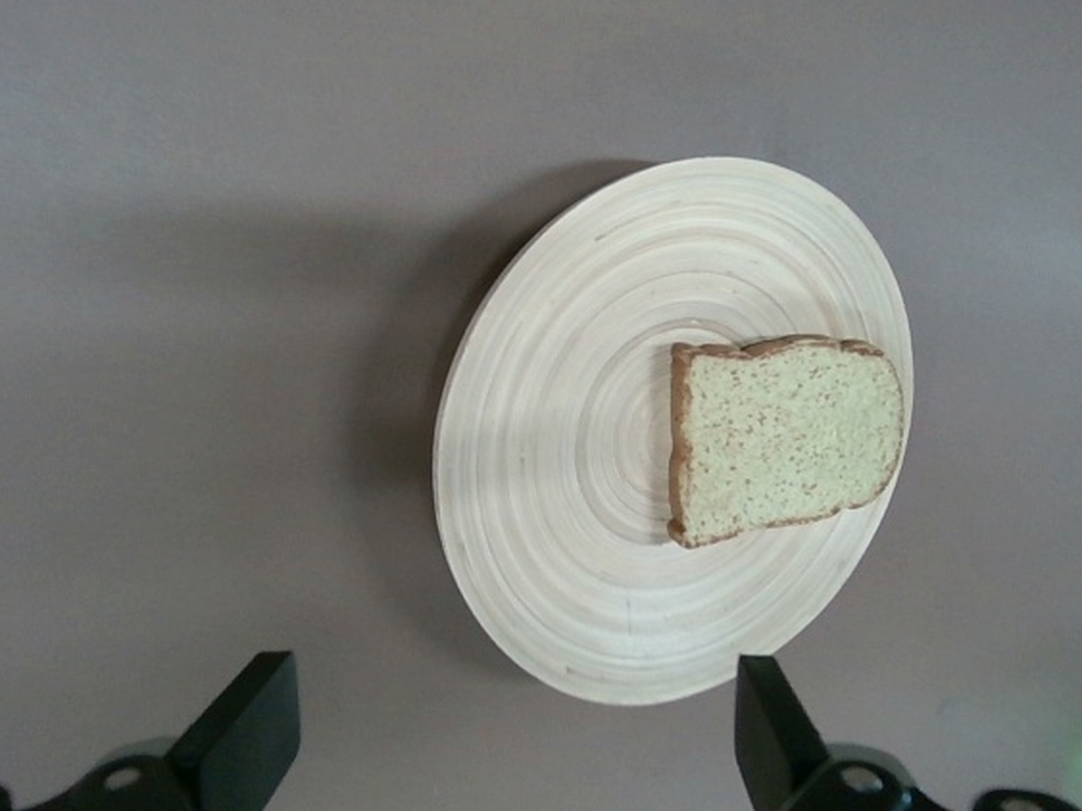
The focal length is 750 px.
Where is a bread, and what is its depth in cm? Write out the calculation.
Location: (785, 423)
Edge pixels: (776, 339), (790, 523)
Apparent size = sqrt((790 - 776)**2 + (523 - 339)**2) = 185 px
Physical size ~ 11.3 cm
Distance from the camera = focal length * physical size / apparent size = 750 * 11.3 / 185 = 45.8 cm
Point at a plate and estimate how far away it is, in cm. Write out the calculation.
Location: (721, 246)
Edge pixels: (531, 671), (815, 183)
Apparent size = sqrt((815 - 531)**2 + (671 - 183)**2) = 565 px
Physical size ~ 29.9 cm
Distance from the camera = focal length * physical size / apparent size = 750 * 29.9 / 565 = 39.7 cm
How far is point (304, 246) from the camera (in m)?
0.33
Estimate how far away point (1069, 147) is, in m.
0.54
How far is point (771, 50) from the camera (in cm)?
40.8
